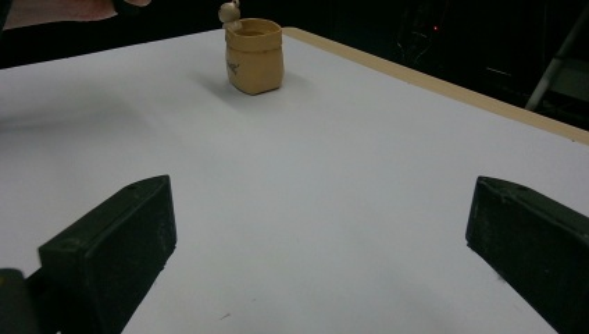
When point column 534, row 156 and point column 402, row 259 are compared by camera distance, the farther is point column 534, row 156.
The distance from the camera to point column 543, row 52 exceeds that to point column 409, row 227 by 121.3 cm.
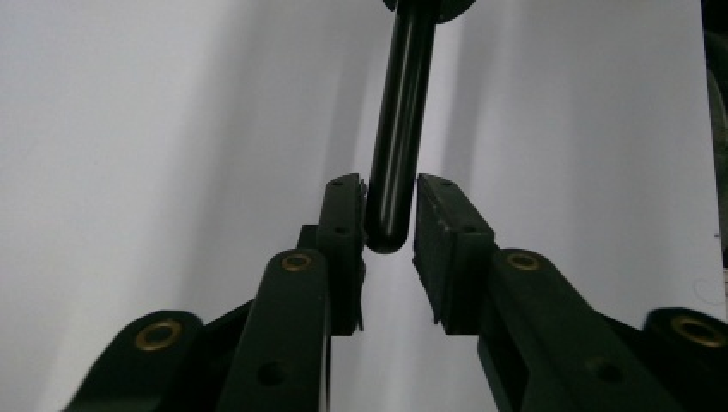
When point column 655, row 148 and point column 91, row 337 are compared by camera distance, the farther is point column 655, row 148.
The distance from the camera to point column 253, row 153 exceeds that to point column 500, row 321 by 9.4 cm.
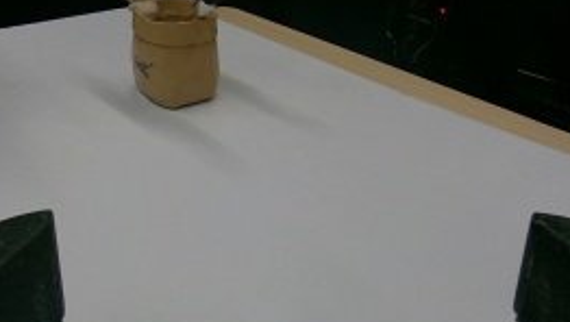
When point column 377, row 310 and point column 318, row 53 are compared by camera distance, the farther is point column 318, row 53.
The distance from the camera to point column 216, row 120 exceeds that to point column 416, row 301 by 15.4 cm.
